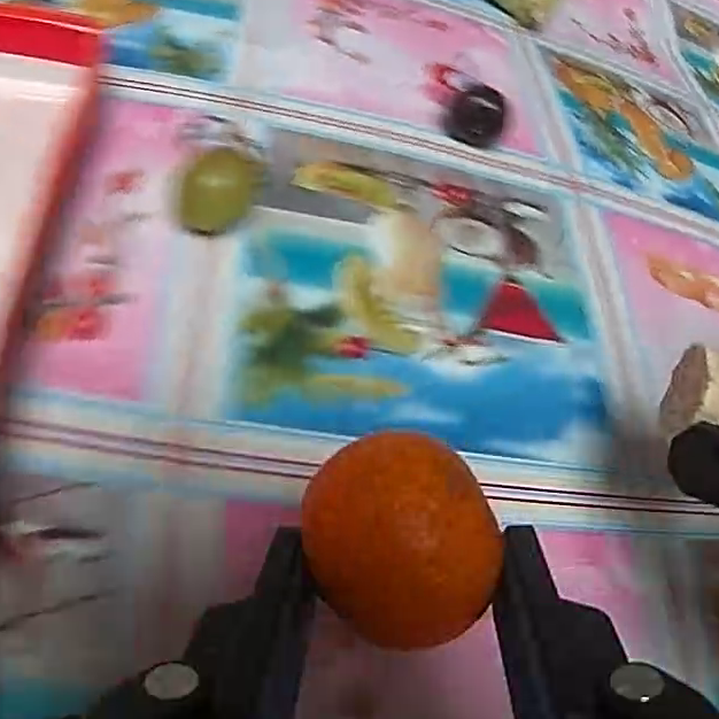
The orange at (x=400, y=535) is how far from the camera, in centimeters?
10.2 centimeters
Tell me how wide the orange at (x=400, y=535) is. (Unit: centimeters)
3.0 centimeters
